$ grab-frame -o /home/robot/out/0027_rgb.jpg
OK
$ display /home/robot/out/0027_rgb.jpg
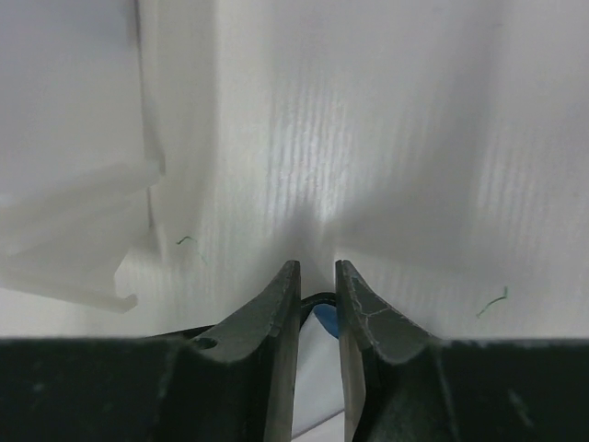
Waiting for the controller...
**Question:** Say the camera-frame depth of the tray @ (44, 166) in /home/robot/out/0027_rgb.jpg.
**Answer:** 12.6 cm

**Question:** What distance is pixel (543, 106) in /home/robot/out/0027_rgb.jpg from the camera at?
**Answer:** 12.1 cm

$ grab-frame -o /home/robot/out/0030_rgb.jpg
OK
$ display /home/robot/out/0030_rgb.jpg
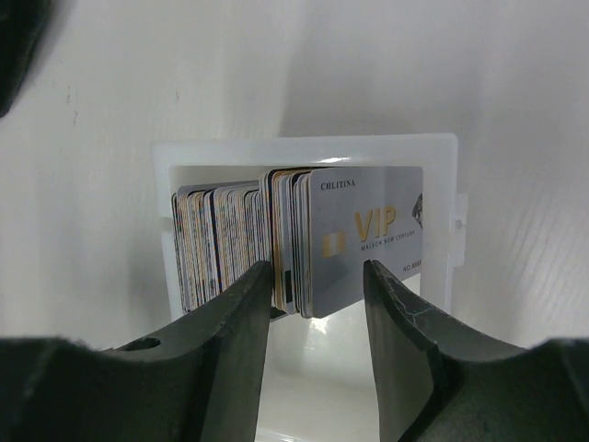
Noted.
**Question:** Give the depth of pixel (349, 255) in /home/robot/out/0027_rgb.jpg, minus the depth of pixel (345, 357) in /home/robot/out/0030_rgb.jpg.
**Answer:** -7.9 cm

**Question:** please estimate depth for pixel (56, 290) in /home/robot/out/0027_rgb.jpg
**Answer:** 13.7 cm

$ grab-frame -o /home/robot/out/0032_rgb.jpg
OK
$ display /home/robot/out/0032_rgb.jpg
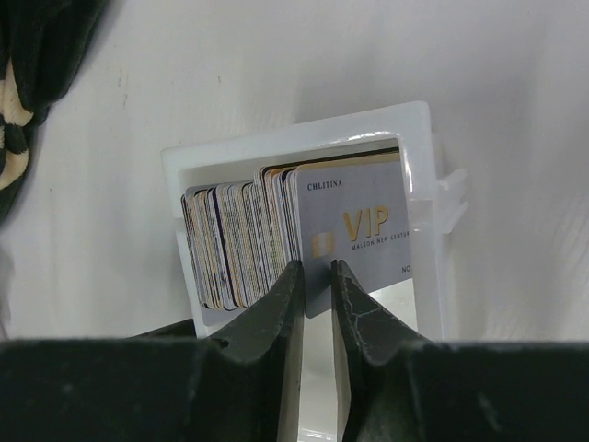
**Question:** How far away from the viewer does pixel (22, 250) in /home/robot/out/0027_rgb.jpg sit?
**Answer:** 12.1 cm

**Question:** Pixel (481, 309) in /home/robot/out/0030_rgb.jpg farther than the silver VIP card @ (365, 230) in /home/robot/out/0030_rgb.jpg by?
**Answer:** 4.9 cm

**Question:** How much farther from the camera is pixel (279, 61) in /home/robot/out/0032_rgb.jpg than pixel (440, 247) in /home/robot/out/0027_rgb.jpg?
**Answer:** 8.2 cm

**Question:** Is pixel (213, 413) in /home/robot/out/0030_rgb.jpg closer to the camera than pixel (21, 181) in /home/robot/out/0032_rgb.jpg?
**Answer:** yes

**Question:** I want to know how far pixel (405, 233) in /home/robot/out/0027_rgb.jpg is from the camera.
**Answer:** 15.1 cm

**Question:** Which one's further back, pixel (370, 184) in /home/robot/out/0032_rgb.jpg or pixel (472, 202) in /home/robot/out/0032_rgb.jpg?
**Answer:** pixel (472, 202) in /home/robot/out/0032_rgb.jpg

